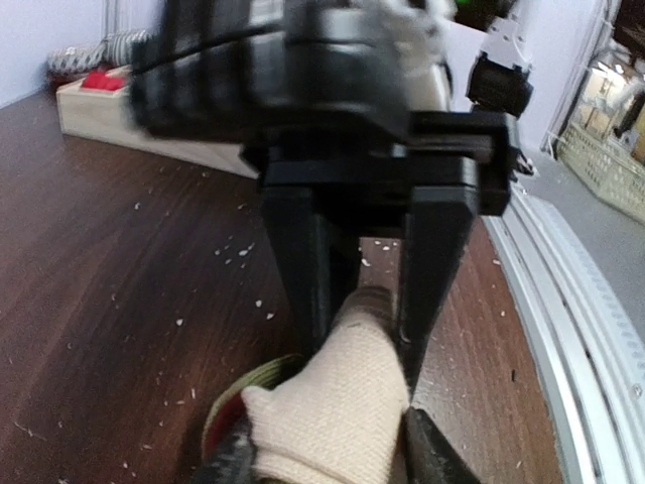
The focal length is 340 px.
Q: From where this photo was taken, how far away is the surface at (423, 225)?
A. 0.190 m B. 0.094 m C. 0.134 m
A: B
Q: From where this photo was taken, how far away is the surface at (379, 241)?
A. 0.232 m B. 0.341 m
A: A
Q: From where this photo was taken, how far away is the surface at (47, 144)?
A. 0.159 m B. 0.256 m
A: B
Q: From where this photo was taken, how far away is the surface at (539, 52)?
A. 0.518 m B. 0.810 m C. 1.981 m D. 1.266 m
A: A
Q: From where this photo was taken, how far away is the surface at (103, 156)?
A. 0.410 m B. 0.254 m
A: B
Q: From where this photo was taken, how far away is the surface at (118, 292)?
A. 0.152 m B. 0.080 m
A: A
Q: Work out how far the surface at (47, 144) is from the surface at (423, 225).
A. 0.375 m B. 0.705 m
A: A
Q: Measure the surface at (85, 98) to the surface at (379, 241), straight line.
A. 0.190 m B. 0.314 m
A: B
